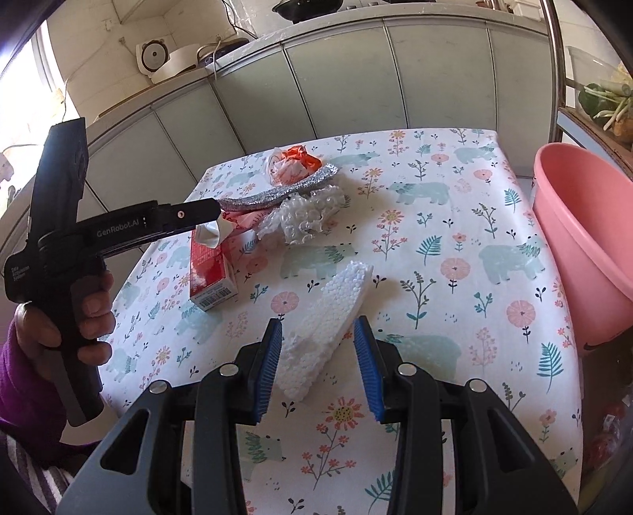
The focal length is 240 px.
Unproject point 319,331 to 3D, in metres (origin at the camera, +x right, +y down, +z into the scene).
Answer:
(0.001, 0.045, 0.151)

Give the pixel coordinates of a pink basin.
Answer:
(582, 253)

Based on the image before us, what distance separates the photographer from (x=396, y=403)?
0.216ft

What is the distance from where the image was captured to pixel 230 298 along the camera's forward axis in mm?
207

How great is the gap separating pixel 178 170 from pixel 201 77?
0.46 meters

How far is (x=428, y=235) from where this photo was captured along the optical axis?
0.613 feet

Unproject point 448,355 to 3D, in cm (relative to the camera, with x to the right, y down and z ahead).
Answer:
(7.8, 5.6, 12.2)

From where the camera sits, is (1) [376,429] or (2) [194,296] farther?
(2) [194,296]

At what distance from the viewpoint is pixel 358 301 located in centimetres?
15.8

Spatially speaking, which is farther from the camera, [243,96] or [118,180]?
[243,96]

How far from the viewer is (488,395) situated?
57 mm

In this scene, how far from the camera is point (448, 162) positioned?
241 millimetres

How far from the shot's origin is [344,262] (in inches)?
7.76

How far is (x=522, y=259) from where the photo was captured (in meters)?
0.14

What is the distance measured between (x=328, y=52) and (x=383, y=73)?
8.61 inches

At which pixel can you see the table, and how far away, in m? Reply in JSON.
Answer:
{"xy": [435, 253], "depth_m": 0.174}

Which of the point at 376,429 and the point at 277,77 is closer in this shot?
the point at 376,429

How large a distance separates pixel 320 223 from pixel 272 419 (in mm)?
154

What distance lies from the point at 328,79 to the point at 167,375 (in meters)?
1.00
